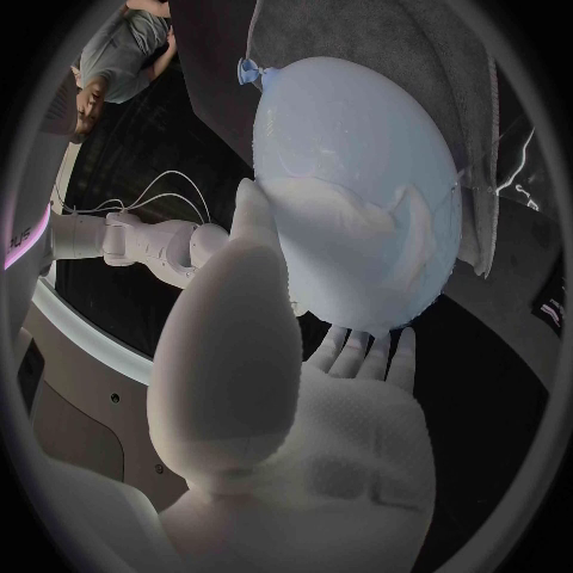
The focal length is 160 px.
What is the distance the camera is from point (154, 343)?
1194mm

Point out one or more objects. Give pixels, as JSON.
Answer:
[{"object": "mask", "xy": [358, 222]}, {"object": "balloon", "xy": [358, 145]}]
